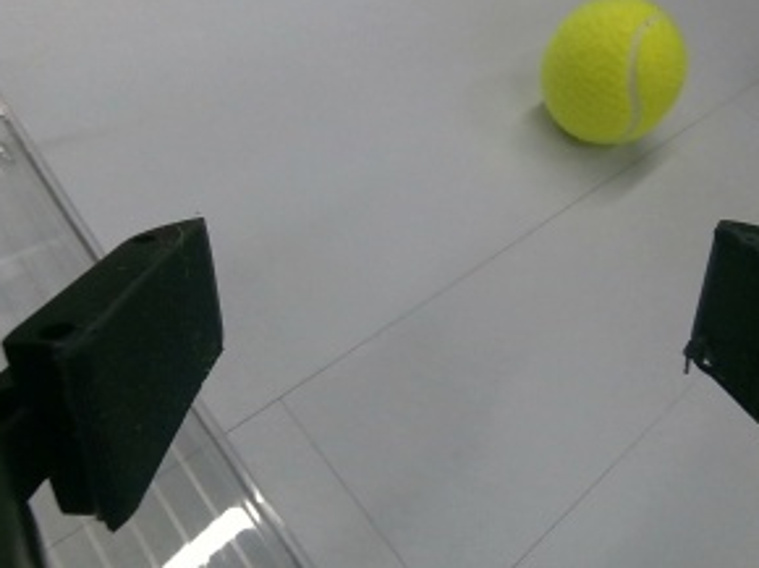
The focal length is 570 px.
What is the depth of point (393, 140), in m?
0.273
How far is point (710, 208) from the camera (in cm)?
27.6
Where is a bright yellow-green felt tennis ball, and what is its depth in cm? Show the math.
Position in the image: (616, 56)
Edge pixels: (552, 39), (674, 100)
Size in the image = √((674 − 552)² + (100 − 39)²) = 136 px
Actual size ≈ 6.2 cm
Depth = focal length × actual size ÷ size in the image = 570 × 6.2 ÷ 136 = 26.0 cm
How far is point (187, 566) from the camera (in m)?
0.161
